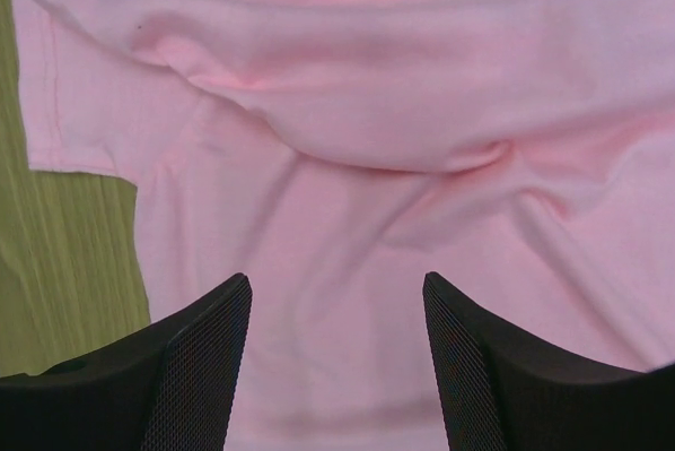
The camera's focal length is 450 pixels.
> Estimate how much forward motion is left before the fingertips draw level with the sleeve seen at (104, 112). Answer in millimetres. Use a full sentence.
The sleeve seen at (104, 112) lies ahead of the gripper tips, along the gripper axis, by 135 mm.
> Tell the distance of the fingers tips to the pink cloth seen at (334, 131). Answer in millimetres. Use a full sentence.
The pink cloth seen at (334, 131) sits 115 mm from the gripper's fingertips.
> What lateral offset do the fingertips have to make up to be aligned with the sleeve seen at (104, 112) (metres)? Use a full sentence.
Lining my fingers up with the sleeve seen at (104, 112) takes a sideways move of 0.137 m to the left.
